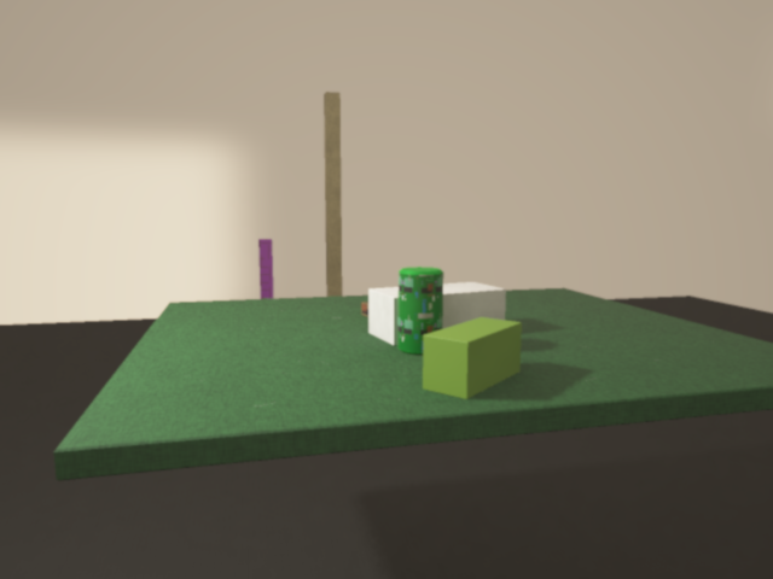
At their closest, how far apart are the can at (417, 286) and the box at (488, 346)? 7.5 cm.
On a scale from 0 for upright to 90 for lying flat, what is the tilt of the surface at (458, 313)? 0 deg.
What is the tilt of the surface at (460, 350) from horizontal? 90 deg.
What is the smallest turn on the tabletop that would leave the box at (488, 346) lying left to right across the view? 52 deg.
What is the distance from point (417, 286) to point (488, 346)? 17.4 cm.
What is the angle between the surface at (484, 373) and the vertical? 0 deg.
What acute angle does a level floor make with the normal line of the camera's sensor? 8 deg.
